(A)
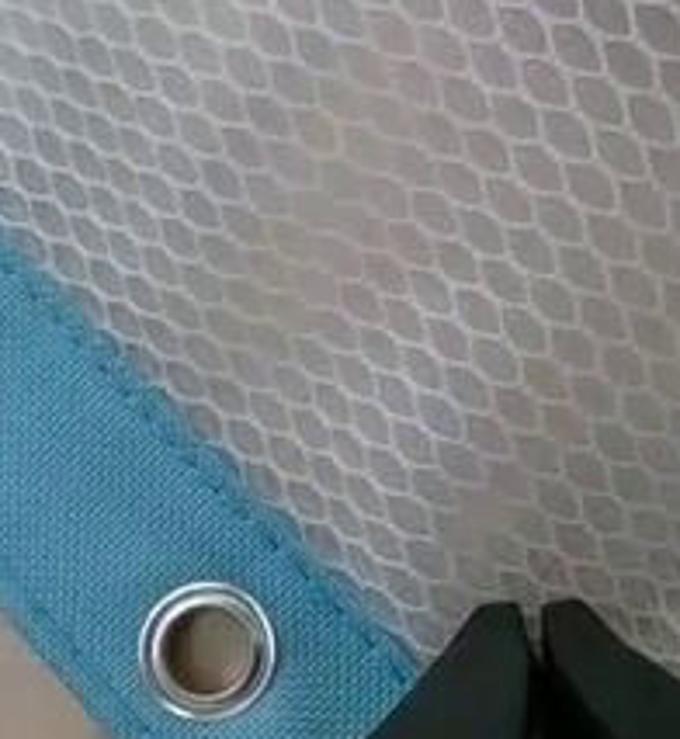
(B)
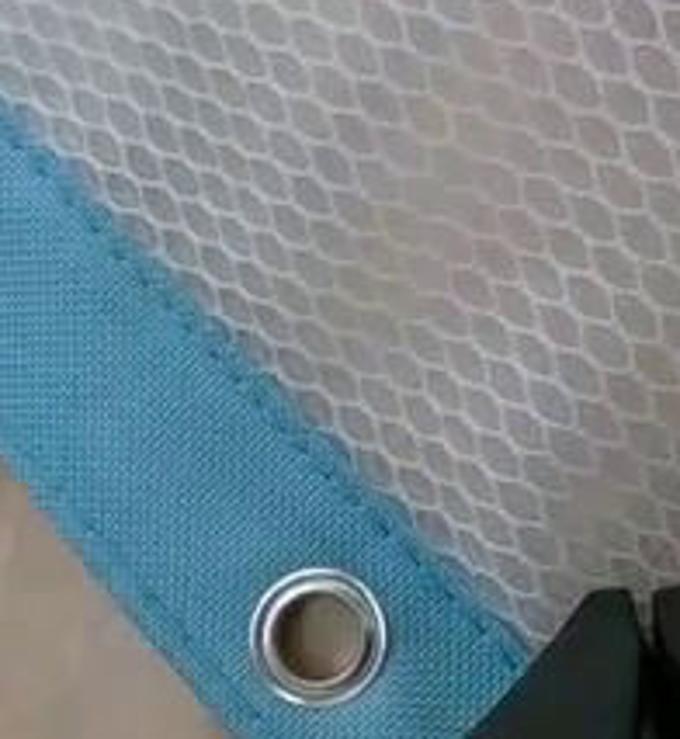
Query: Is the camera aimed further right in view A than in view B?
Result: yes
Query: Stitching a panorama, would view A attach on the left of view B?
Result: no
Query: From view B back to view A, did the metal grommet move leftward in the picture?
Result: yes
